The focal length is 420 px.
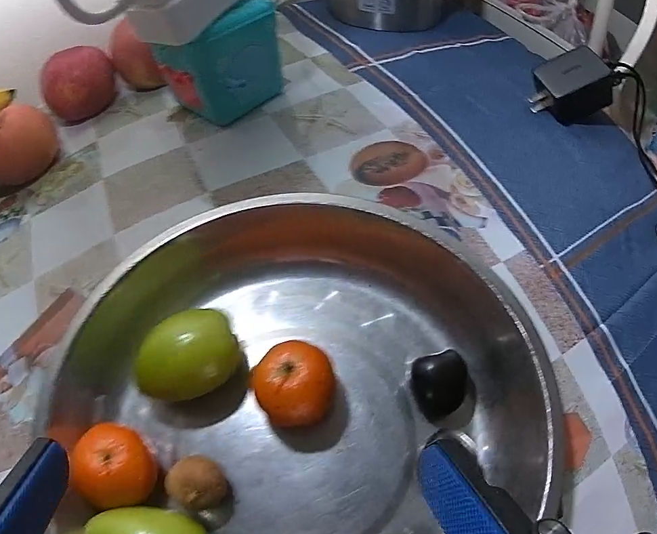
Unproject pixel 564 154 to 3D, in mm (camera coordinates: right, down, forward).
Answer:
(188, -92, 280)

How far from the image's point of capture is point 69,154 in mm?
299

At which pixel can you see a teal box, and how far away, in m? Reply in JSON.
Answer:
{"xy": [225, 59], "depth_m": 0.253}

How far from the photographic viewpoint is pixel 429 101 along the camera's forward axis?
307 millimetres

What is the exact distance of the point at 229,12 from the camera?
235mm

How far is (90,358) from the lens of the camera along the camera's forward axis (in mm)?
177

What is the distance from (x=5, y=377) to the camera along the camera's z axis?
192mm

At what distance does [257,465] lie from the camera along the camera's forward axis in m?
0.172

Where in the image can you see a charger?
(570,85)

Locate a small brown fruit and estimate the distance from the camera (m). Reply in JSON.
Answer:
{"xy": [196, 480], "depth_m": 0.147}

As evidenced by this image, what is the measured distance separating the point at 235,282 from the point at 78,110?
24.9cm

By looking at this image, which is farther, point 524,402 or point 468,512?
point 524,402

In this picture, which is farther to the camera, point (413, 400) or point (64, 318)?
point (64, 318)

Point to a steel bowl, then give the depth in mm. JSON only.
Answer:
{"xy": [502, 289], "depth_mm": 181}

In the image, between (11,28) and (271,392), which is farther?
(11,28)

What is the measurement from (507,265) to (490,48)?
10.72 inches

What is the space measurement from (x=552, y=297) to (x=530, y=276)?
0.018m

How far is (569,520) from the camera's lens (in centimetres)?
15.1

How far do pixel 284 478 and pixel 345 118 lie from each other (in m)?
0.242

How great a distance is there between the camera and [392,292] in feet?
0.698

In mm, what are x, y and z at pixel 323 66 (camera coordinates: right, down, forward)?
(3, -178, 340)
